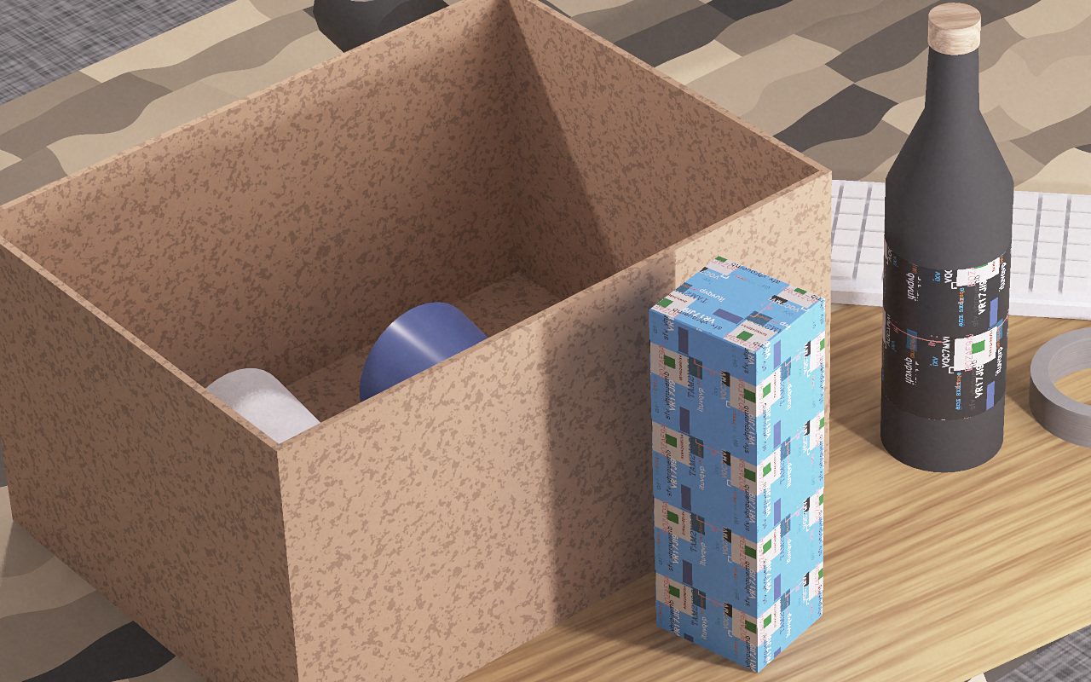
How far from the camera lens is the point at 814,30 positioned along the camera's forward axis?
2776 millimetres

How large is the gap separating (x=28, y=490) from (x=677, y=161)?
0.440 m

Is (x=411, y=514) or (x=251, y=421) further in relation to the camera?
(x=251, y=421)

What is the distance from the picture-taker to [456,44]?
2.399m

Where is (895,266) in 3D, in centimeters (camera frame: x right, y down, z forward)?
(20.8, -4.4, 227.5)

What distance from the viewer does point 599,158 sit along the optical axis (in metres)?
2.397

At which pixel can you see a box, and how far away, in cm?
(738, 461), 211.4 cm

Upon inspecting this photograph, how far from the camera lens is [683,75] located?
2732 mm

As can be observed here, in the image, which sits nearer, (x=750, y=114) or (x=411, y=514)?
(x=411, y=514)

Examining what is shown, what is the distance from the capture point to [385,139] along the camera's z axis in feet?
7.858

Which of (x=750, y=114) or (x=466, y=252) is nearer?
(x=466, y=252)

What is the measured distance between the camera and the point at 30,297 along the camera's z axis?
2.184 metres

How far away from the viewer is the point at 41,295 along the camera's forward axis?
217.1 cm

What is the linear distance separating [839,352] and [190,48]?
1.978 ft

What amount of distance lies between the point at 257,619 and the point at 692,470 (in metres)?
0.256

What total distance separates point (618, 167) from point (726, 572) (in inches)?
12.93

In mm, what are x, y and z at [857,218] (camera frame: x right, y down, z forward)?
(208, -81, 2542)

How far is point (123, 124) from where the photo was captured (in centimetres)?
270.4
